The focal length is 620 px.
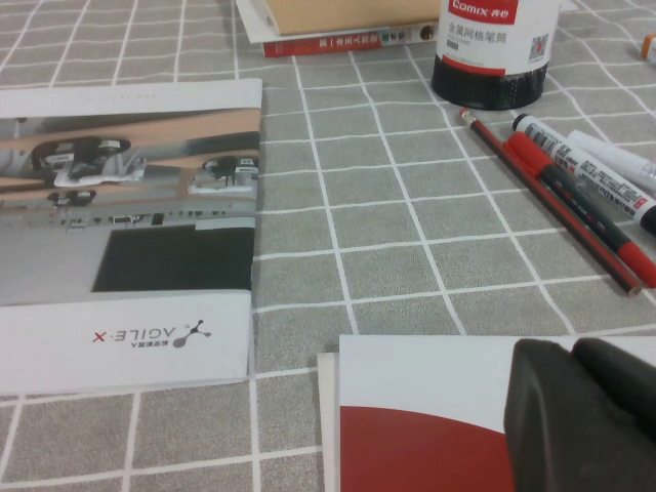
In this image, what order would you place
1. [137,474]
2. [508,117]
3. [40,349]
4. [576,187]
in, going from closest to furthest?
[137,474]
[40,349]
[576,187]
[508,117]

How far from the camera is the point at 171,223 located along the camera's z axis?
347 millimetres

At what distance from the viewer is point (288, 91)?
0.472 metres

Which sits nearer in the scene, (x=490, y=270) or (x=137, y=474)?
(x=137, y=474)

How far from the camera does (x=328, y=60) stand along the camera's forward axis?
0.511 meters

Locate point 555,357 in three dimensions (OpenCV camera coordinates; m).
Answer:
(0.038, 0.017, 0.103)

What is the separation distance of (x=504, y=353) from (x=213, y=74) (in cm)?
33.5

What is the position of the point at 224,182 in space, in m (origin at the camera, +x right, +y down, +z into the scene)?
(-0.058, -0.043, 0.376)

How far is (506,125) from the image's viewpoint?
0.426 meters

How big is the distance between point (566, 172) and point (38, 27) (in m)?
0.484

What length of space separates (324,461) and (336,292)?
9.3cm

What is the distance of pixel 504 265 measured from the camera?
32.1 cm

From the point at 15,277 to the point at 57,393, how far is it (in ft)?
0.271

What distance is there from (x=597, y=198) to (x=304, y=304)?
185mm

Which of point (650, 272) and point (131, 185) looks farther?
point (131, 185)

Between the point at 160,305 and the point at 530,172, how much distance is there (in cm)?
22.9

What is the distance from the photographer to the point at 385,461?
0.769ft

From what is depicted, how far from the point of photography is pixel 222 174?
38.3 centimetres

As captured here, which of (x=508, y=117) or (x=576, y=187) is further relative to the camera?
(x=508, y=117)

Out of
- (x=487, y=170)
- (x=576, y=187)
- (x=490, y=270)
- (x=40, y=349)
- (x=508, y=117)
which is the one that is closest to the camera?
(x=40, y=349)

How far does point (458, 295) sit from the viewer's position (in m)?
0.305

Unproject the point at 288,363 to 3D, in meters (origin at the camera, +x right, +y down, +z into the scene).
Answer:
(-0.015, 0.048, 0.275)

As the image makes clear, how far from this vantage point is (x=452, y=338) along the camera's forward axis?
278 millimetres
